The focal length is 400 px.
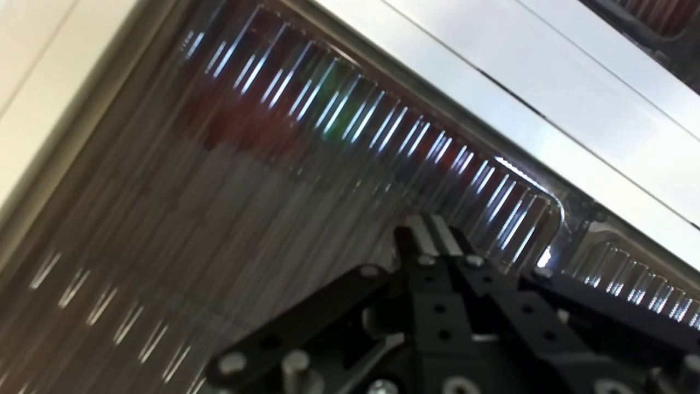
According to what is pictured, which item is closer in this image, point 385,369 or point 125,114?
point 385,369

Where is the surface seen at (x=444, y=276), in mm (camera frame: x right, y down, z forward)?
(28, 23, 121)

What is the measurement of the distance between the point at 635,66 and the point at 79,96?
219 millimetres

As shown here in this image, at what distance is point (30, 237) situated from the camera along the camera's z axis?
0.158m

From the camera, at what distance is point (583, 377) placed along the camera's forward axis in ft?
0.247

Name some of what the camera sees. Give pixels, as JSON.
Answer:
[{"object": "ribbed door panel", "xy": [246, 218]}]

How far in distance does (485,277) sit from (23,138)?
0.156m

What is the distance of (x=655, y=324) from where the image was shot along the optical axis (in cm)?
10.1

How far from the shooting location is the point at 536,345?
87mm

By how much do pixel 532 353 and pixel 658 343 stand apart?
3.6cm

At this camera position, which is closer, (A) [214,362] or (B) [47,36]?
(A) [214,362]

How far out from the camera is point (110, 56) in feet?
0.463

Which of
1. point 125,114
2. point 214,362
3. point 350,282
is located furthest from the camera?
point 125,114

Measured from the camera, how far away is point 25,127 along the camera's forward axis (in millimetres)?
133

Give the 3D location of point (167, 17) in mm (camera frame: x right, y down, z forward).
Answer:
(-72, -71, 157)

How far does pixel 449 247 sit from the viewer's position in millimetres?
141

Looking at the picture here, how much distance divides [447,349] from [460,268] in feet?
0.147

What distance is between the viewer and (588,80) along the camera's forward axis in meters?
0.170
